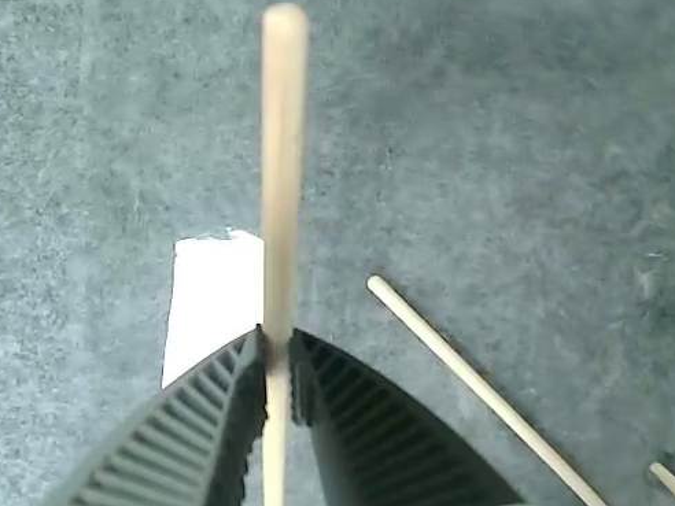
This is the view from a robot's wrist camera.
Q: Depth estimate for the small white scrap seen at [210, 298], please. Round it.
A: 22 cm
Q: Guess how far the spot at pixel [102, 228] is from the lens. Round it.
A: 22 cm
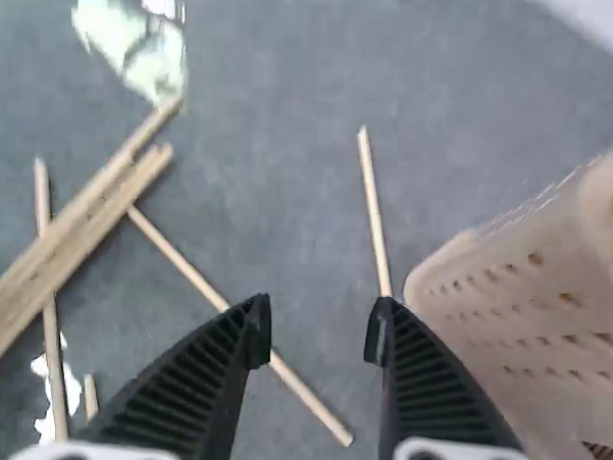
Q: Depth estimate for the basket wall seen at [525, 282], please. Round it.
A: 16 cm
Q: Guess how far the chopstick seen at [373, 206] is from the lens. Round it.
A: 29 cm
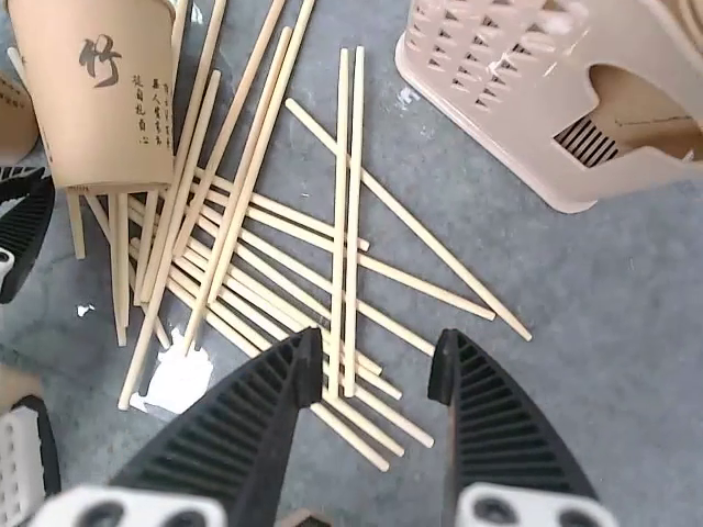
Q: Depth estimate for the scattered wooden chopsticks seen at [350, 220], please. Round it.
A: 28 cm
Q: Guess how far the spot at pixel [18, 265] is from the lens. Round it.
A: 22 cm
